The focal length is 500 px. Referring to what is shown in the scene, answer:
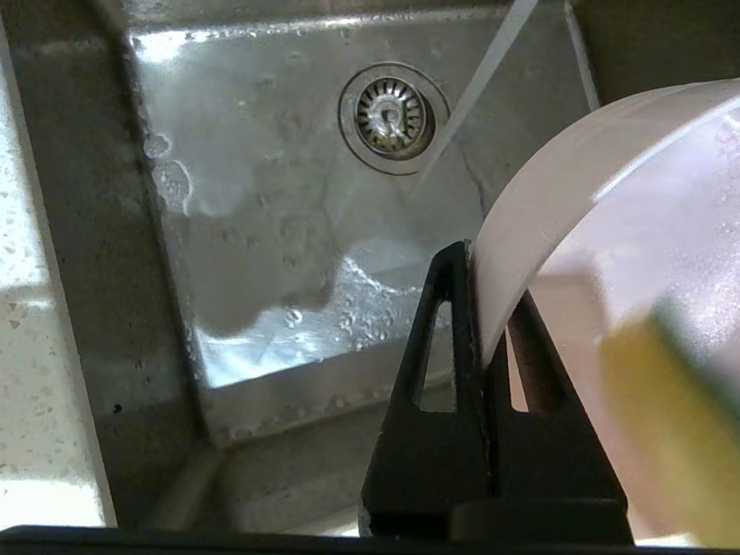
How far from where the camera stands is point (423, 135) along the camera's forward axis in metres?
0.522

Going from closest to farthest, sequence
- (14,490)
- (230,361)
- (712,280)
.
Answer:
1. (712,280)
2. (14,490)
3. (230,361)

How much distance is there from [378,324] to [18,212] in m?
0.304

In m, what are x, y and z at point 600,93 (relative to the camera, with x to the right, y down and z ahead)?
(0.248, -0.198, 0.517)

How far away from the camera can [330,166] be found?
1.667ft

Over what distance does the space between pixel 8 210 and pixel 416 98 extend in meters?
0.379

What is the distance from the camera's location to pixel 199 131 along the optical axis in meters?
0.492

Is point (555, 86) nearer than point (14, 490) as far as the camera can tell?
No

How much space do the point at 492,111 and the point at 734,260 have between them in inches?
16.03

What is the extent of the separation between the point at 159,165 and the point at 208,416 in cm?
23.4

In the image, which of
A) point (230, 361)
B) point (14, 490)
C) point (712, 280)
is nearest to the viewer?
point (712, 280)

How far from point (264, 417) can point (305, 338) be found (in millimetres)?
80

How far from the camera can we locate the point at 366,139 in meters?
0.516

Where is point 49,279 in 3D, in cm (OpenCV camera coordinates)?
(-15.5, 0.1, 26.0)

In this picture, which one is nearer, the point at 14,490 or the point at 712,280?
the point at 712,280

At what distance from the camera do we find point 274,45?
20.00 inches

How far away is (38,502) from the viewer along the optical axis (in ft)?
0.806

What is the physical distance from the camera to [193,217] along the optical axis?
0.483 m

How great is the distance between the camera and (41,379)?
25.3cm

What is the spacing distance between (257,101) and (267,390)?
278 mm

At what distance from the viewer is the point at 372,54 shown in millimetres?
522

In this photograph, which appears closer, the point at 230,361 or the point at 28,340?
the point at 28,340

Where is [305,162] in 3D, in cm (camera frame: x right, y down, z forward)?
(-6.2, -11.4, 50.5)
